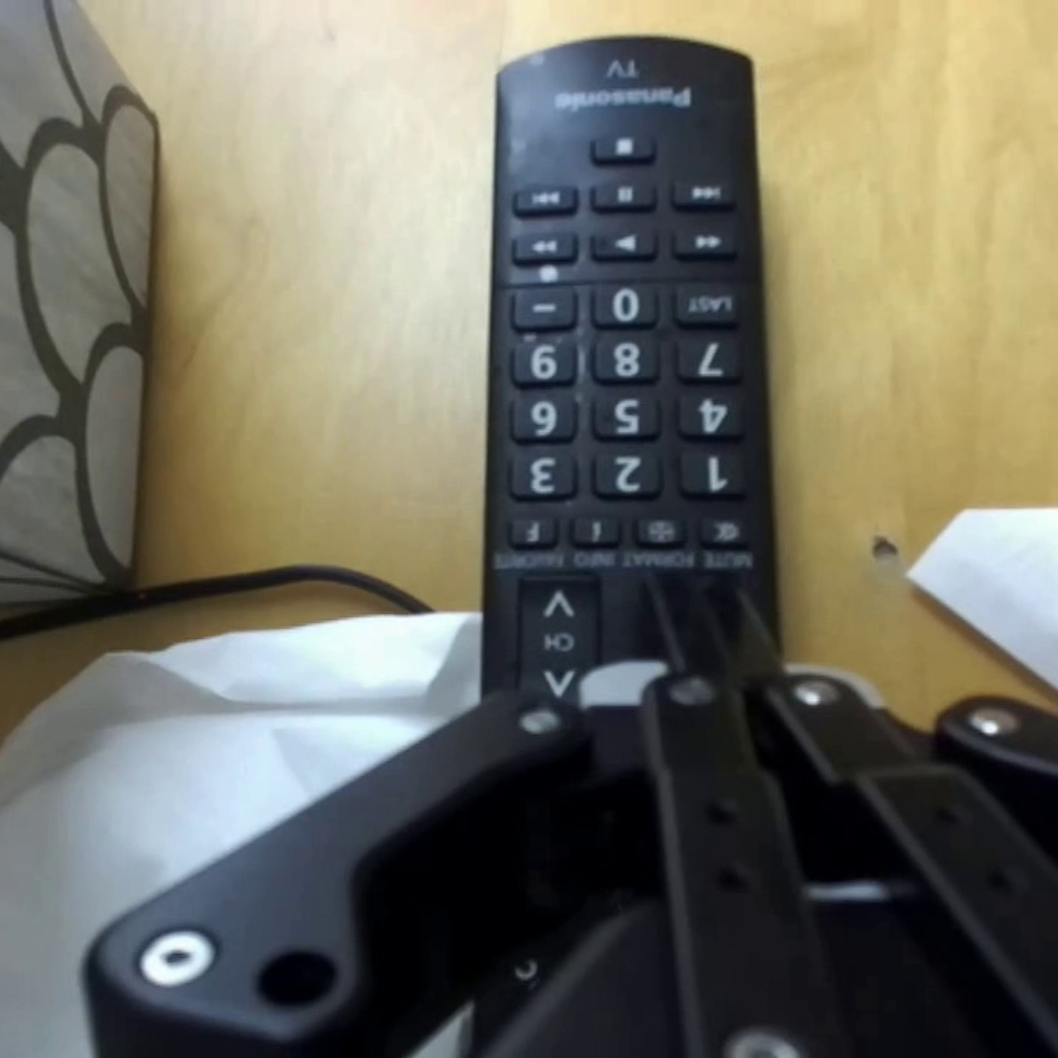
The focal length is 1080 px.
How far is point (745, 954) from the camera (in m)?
0.077
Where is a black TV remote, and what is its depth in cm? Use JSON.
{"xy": [626, 406], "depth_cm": 19.0}
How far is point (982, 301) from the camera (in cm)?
21.4
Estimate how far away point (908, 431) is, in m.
0.209
